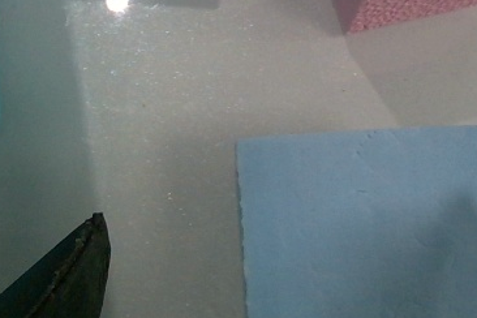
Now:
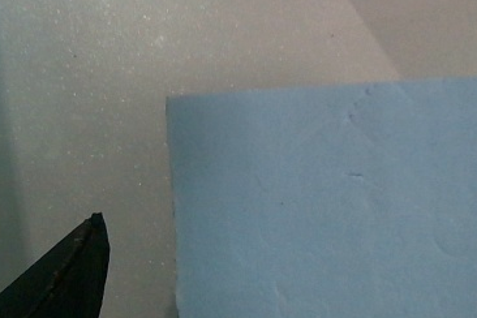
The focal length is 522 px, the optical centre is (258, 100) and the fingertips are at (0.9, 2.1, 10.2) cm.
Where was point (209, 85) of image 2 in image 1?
[250, 128]
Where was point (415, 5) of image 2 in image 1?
[408, 66]
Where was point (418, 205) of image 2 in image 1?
[403, 212]
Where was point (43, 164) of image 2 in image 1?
[119, 191]
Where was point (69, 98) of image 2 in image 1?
[140, 139]
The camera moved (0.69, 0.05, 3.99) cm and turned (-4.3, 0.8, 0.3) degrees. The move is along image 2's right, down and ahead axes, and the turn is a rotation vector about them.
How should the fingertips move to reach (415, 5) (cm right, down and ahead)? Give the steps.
Same point in image 1: (408, 66)
Lens distortion: small
Corrected for the turn = (408, 66) rotated by (4.3, -0.8, -0.3) degrees = (401, 26)
Disparity in y = 26 - 5 = 21 px
Pixels from centre = 26 - 100 = -74 px
Depth = (focal length * move down - pixels from centre * move ahead) / disparity = (522 * 0.05 - (-74) * 3.99) / 21 = (26.1 - (-295.26)) / 21 = 321.36 / 21 = 15.3 cm
Right of the camera = (x - centre x) * depth / focal length = (415 - 258) * 15.3 / 522 = 4.6 cm
Down from the camera = (y - centre y) * depth / focal length = (5 - 100) * 15.3 / 522 = -2.8 cm
Offset = (right, down, depth) - fingertips = (4.6, -2.8, 15.3) - (0.9, 2.1, 10.2) = (3.7, -4.9, 5.1) cm
Would the fingertips close on that exact spot? no
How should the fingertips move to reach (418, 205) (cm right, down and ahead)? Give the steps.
Same point in image 1: (403, 212)
Lens distortion: small
Corrected for the turn = (403, 212) rotated by (4.3, -0.8, -0.3) degrees = (394, 171)
Disparity in y = 171 - 205 = -34 px
Pixels from centre = 171 - 100 = 71 px
Depth = (focal length * move down - pixels from centre * move ahead) / disparity = (522 * 0.05 - 71 * 3.99) / (-34) = (26.1 - 283.29) / (-34) = -257.19 / (-34) = 7.6 cm
Right of the camera = (x - centre x) * depth / focal length = (418 - 258) * 7.6 / 522 = 2.3 cm
Down from the camera = (y - centre y) * depth / focal length = (205 - 100) * 7.6 / 522 = 1.5 cm
Offset = (right, down, depth) - fingertips = (2.3, 1.5, 7.6) - (0.9, 2.1, 10.2) = (1.4, -0.6, -2.6) cm
Would the fingertips close on that exact spot? no
